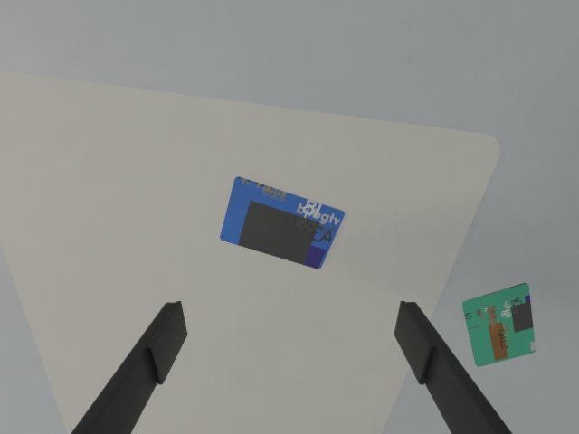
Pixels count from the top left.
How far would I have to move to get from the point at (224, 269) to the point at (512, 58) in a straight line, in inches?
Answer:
10 inches
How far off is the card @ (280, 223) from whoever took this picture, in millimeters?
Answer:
180 millimeters
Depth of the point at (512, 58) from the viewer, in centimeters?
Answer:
14 centimeters
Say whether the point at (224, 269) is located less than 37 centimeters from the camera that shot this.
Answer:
yes
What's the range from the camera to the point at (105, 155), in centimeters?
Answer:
17 centimeters
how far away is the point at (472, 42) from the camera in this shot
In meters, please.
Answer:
0.14 meters
